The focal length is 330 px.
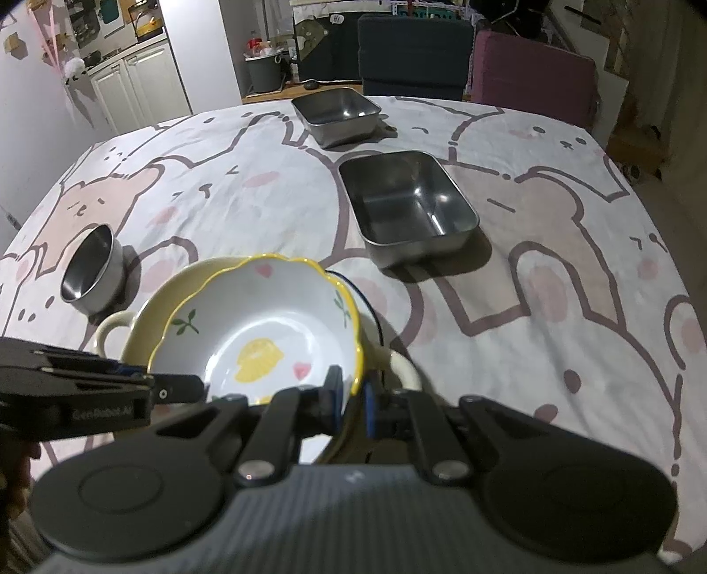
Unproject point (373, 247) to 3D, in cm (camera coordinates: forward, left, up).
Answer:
(25.9, -1.6, 4.2)

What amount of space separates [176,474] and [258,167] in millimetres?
432

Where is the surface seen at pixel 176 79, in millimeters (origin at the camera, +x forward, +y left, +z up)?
(1706, 1276, 1584)

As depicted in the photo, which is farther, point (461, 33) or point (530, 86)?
point (530, 86)

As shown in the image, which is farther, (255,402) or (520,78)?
(520,78)

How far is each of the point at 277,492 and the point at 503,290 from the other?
27.1 centimetres

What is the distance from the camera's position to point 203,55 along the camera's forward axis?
1.54m

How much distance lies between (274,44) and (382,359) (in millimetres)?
2376

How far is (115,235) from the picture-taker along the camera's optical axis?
363mm

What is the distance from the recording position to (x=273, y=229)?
13.30 inches

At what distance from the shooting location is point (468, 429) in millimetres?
75

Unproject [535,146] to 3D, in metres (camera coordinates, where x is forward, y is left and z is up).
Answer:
(0.418, -0.286, 0.241)

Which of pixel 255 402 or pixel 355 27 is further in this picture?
pixel 355 27

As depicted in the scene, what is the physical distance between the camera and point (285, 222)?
342 millimetres

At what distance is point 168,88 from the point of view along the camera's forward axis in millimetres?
1758

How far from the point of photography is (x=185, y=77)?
5.502 ft

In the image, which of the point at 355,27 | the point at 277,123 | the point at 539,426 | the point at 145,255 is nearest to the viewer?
the point at 539,426

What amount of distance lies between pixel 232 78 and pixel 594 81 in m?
2.31

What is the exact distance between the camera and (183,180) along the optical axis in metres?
0.42

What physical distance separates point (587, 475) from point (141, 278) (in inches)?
15.64

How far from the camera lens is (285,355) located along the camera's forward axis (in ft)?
0.61

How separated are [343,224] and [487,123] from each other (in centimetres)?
34.4

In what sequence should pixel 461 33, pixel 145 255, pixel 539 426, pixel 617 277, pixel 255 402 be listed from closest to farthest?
1. pixel 539 426
2. pixel 255 402
3. pixel 617 277
4. pixel 145 255
5. pixel 461 33
